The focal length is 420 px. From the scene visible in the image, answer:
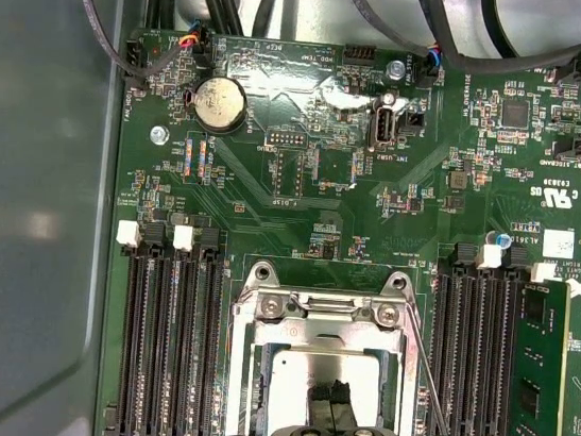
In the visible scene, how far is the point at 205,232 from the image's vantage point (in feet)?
0.51

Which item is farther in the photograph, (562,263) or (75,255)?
(562,263)

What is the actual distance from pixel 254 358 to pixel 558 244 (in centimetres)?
13.5

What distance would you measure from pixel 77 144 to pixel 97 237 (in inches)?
1.49

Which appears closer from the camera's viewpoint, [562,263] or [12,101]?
[12,101]

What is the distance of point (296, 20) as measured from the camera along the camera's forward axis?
19.0 centimetres

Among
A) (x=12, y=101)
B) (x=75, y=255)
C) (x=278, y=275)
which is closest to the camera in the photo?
(x=12, y=101)

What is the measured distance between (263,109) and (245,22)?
0.05 metres

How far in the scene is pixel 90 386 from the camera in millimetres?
166

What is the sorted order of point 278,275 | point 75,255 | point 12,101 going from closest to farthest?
point 12,101, point 75,255, point 278,275

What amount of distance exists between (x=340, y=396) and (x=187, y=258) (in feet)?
0.25

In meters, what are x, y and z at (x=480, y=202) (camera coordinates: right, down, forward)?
(0.079, -0.006, 0.174)

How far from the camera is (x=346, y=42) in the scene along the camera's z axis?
0.619ft

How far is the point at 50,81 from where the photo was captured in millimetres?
128

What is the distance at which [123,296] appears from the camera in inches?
6.61

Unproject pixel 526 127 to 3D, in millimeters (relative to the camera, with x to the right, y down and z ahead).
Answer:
(99, -38, 175)

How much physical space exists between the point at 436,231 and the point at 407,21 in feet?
0.31

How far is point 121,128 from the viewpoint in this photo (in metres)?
0.17

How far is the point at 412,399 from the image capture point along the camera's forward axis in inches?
6.65

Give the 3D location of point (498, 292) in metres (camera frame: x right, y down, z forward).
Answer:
(0.084, 0.030, 0.167)

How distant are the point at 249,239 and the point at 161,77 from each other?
7.6cm

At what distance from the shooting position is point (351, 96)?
0.17 metres

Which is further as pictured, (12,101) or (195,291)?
(195,291)
